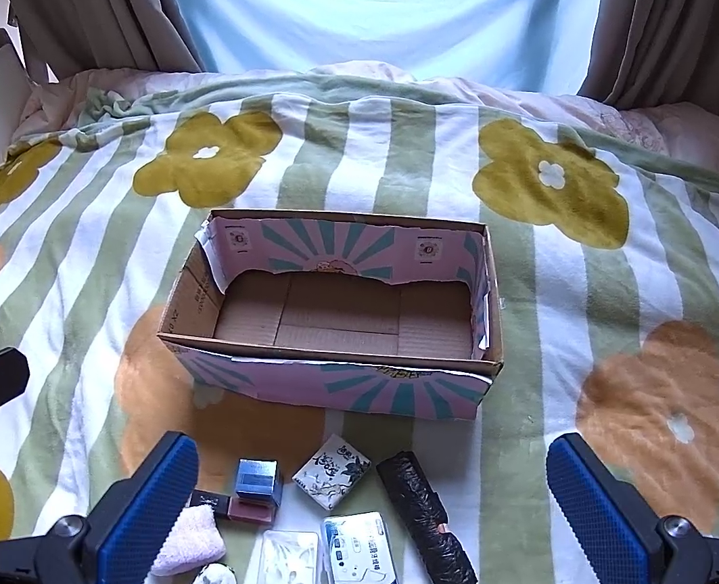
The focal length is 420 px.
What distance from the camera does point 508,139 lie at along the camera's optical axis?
60.9cm

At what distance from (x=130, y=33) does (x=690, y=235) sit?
49.22 inches

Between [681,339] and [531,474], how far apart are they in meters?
0.270

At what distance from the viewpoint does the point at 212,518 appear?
329mm

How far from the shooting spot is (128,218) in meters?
0.562

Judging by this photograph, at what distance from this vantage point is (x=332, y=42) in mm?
942

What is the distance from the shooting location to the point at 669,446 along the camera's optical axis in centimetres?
34.6

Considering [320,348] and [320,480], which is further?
[320,348]

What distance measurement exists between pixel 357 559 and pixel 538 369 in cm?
27.6

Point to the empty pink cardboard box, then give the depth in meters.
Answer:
[335,392], 0.381 meters

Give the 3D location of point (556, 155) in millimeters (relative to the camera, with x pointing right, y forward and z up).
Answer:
(307, 584, 219)

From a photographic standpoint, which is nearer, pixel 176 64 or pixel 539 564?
pixel 539 564

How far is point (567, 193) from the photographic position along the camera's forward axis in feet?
1.781

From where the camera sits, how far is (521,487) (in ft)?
1.155

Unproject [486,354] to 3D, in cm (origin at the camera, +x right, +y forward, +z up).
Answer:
(11.0, 34.6, -5.3)

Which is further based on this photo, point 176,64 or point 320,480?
point 176,64

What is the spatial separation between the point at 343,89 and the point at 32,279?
62.0 cm

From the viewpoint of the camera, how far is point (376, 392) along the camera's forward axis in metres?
0.372
